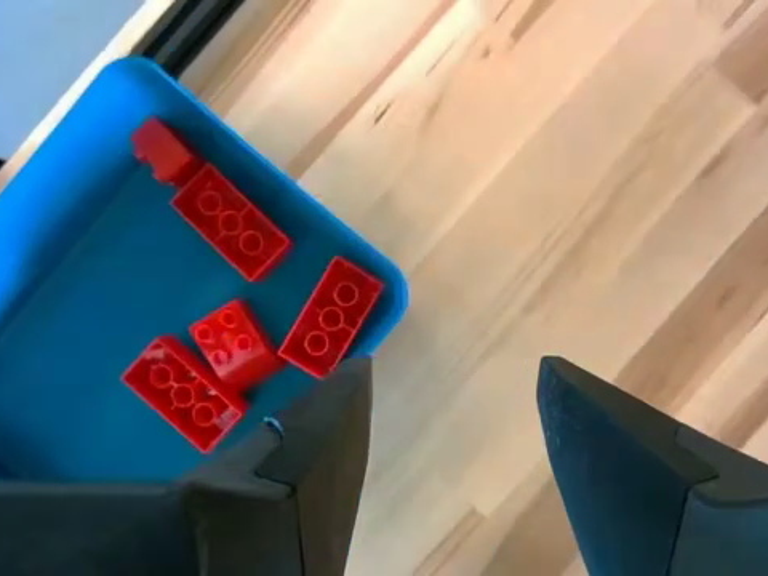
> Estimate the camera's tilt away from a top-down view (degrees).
About 4°
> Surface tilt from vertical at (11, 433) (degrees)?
About 90°
